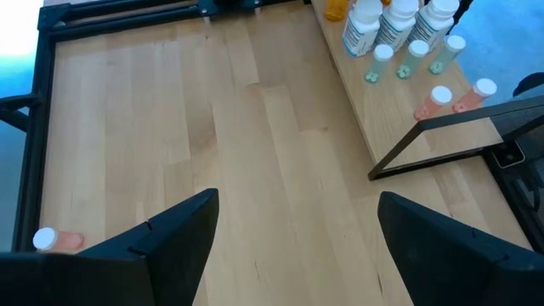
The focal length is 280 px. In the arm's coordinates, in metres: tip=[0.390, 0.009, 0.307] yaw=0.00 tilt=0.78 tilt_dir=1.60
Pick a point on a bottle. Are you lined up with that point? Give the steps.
Bottle: at (363, 15)
Going straight down, the gripper lands at: (288, 259)
Offset right in the picture ≈ 0.115 m
Offset up in the picture ≈ 0.324 m
Picture right, in the arm's axes = (cos(yaw), sin(yaw)) = (cos(0.00), sin(0.00)) = (1.000, 0.000)
Picture up, in the arm's axes = (-sin(yaw), cos(yaw)) = (0.000, 1.000)
Move = offset right × picture right + offset up × picture up = 0.115 × (1.000, 0.000) + 0.324 × (0.000, 1.000) = (0.115, 0.324) m
New position = tip + move = (0.390, 0.009) + (0.115, 0.324) = (0.505, 0.333) m
Distance to move = √(0.115² + 0.324²) = 0.344 m
Lined up (within 0.02 m)? 0.344 ≥ 0.02, so no
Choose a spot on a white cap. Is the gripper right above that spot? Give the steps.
White cap: at (46, 236)
Going straight down, the gripper lands at: (288, 259)
Offset right in the picture ≈ -0.314 m
Offset up in the picture ≈ 0.024 m
Picture right, in the arm's axes = (cos(yaw), sin(yaw)) = (cos(0.00), sin(0.00)) = (1.000, 0.000)
Picture up, in the arm's axes = (-sin(yaw), cos(yaw)) = (0.000, 1.000)
Move = offset right × picture right + offset up × picture up = -0.314 × (1.000, 0.000) + 0.024 × (0.000, 1.000) = (-0.314, 0.024) m
New position = tip + move = (0.390, 0.009) + (-0.314, 0.024) = (0.076, 0.033) m
Distance to move = √((-0.314)² + 0.024²) = 0.315 m
Lined up (within 0.02 m)? 0.315 ≥ 0.02, so no
